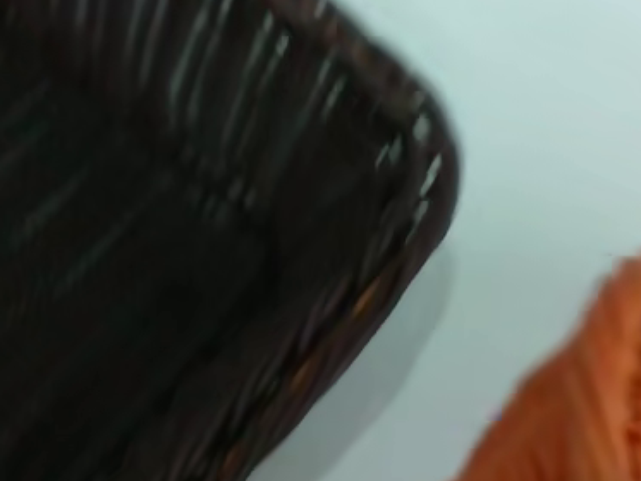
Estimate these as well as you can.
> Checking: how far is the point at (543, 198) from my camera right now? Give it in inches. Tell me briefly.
The camera is 16.4 inches from the point at (543, 198).
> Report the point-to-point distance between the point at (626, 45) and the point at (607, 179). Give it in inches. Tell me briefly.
It's about 3.0 inches.
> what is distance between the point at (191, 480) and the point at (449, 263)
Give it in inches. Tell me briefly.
Best guess: 7.2 inches.
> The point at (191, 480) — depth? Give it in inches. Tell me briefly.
Estimated at 9.0 inches.
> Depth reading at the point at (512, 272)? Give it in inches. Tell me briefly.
Somewhere near 15.5 inches.
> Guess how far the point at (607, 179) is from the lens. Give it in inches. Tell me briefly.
It's 16.9 inches away.
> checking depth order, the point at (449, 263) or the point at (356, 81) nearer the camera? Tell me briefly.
That's the point at (356, 81).
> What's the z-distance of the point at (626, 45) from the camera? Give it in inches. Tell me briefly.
18.5 inches.
